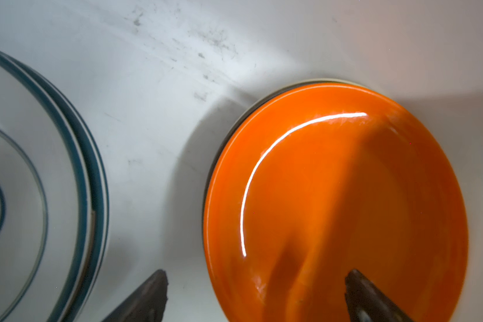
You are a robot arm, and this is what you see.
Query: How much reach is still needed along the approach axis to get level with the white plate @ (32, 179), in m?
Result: 0.030 meters
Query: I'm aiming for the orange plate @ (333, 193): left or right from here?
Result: right
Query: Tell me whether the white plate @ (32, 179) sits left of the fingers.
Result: yes
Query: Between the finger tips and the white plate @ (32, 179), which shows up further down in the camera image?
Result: the finger tips
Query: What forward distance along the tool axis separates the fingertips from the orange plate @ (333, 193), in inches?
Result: 1.9 inches
